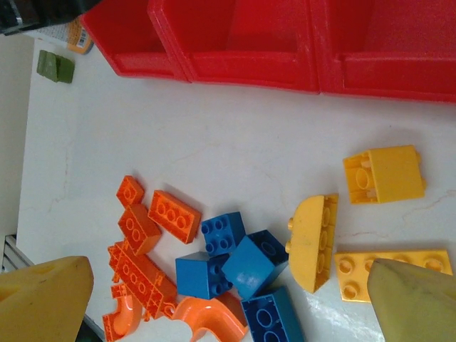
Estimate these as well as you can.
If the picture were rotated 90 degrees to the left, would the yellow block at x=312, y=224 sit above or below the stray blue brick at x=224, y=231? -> above
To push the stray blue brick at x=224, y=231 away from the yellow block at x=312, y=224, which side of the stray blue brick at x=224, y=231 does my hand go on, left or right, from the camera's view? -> right
